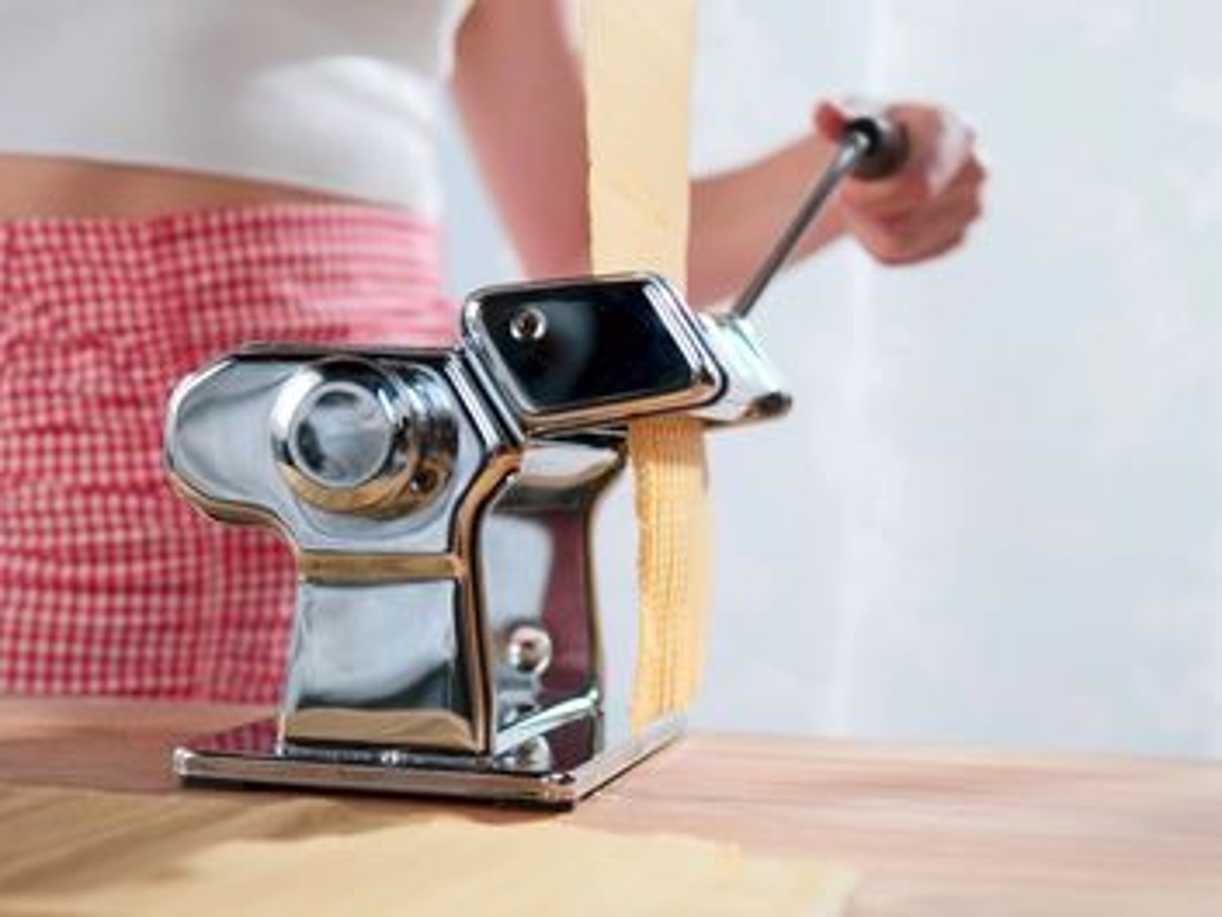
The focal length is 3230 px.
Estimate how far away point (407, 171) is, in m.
1.540
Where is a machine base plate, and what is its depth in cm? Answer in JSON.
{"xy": [428, 772], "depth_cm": 105.2}
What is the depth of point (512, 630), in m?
1.145
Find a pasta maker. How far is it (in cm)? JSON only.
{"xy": [463, 522], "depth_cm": 104.5}
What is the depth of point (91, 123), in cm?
148.0
